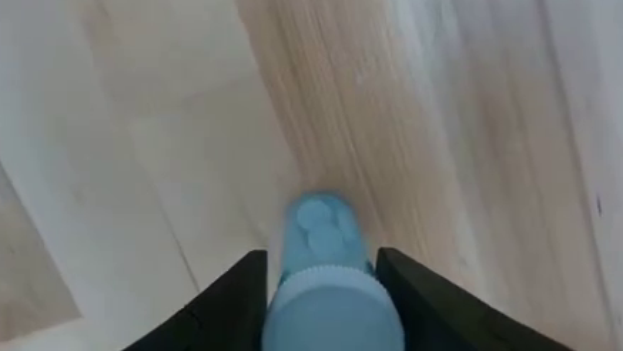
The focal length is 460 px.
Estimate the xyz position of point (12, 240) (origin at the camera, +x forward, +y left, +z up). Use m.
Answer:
(0.143, 0.099, -0.021)

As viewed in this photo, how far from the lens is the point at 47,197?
13.9 cm

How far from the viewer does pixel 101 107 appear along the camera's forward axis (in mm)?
132

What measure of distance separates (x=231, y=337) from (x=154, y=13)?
9.5cm

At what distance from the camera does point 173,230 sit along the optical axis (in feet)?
0.467

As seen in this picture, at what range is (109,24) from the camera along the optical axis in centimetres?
12.6

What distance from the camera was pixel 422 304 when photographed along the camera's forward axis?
3.00 inches

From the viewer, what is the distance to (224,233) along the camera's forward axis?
143mm

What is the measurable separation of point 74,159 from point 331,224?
0.082 m

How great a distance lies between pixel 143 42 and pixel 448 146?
0.301 ft

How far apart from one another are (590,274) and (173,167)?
13.2cm

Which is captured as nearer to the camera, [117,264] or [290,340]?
[290,340]

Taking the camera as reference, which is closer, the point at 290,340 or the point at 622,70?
the point at 290,340

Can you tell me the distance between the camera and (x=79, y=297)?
0.149 metres

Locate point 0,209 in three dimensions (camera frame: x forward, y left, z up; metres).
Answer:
(0.140, 0.101, -0.011)

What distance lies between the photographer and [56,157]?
0.136 metres
